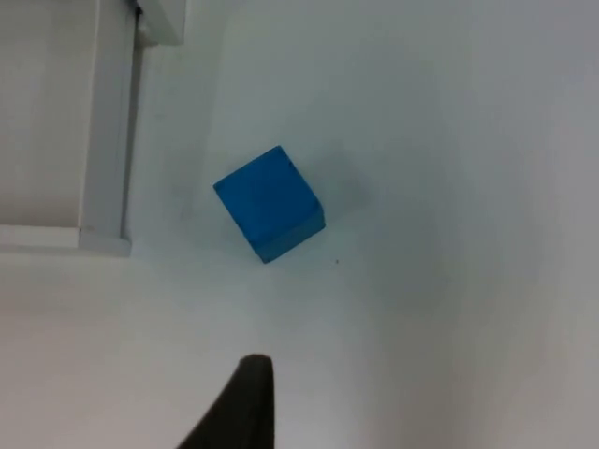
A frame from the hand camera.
The distance between the camera and pixel <424, 107> comes out to three hundred ninety-nine millimetres.
The distance separating pixel <460, 113> and the blue block at pixel <270, 202> is roughly one hundred fifty-five millimetres.
The segment joining pixel <334, 206> and pixel <198, 105> has a length of one hundred twenty-five millimetres.
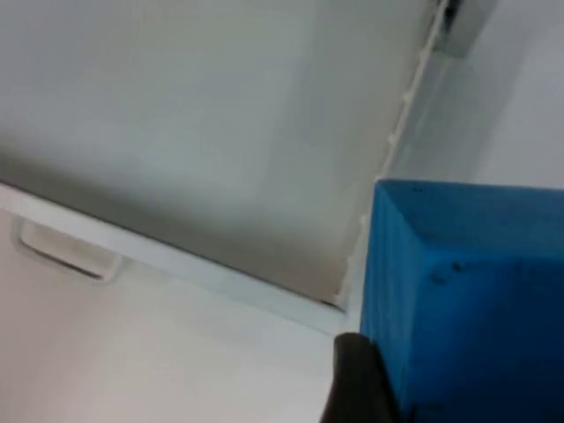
The distance between the camera and the blue block at pixel <467, 292> comes out to seventy-nine millimetres.
The distance separating the blue block at pixel <467, 292> and pixel <504, 22> is roughly two hundred ninety millimetres.
The segment joining pixel <384, 152> and pixel <307, 115> has a length of fifty-one millimetres.
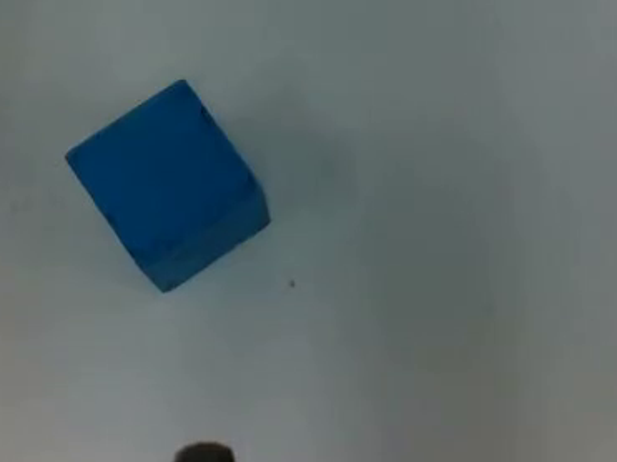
The distance between the camera and the blue block at pixel <163, 183> comes out to three hundred thirty-seven millimetres.
The distance separating pixel <546, 92> and pixel <331, 213> is roughly ninety-five millimetres.
The segment joining pixel <581, 80> and the blue block at pixel <163, 183> has a length of one hundred sixty-eight millimetres.
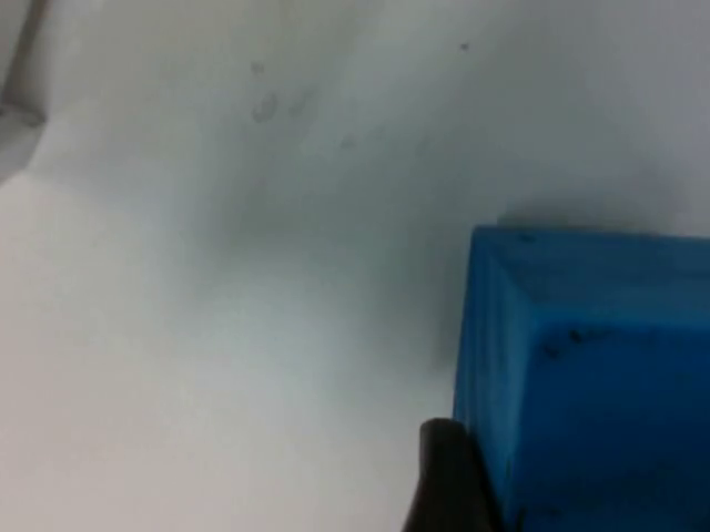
The distance between the camera and pixel <493, 96> comes out to one hundred twenty-two millimetres.
The distance separating pixel <590, 114> and the blue block at pixel <589, 377> is roughly sixty-one millimetres.
The segment joining pixel <202, 408> and pixel <659, 345> has a length of ninety-five millimetres.
